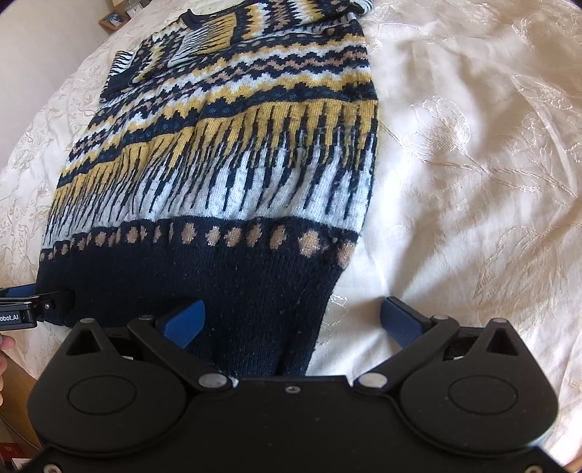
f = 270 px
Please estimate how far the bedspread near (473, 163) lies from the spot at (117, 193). The distance separating the bedspread near (473, 163) and the spot at (117, 193) is roughly 10.4 in.
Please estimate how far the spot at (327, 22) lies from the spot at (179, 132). The distance separating the spot at (327, 22) and the spot at (179, 132) is roughly 8.1 in.
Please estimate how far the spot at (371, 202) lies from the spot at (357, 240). The distance separating the spot at (371, 202) and the spot at (357, 240) is roughly 1.0 in.
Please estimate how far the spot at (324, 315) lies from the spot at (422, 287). The distance separating the spot at (324, 315) and the spot at (422, 287) is roughly 1.9 in.
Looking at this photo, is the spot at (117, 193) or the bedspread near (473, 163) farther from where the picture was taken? Comparing the spot at (117, 193) with the bedspread near (473, 163), the object at greater depth is the spot at (117, 193).
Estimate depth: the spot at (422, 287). From the look of it, the spot at (422, 287) is 4.7 in from the camera.
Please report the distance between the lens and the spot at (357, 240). The spot at (357, 240) sits 4.9 in from the camera.
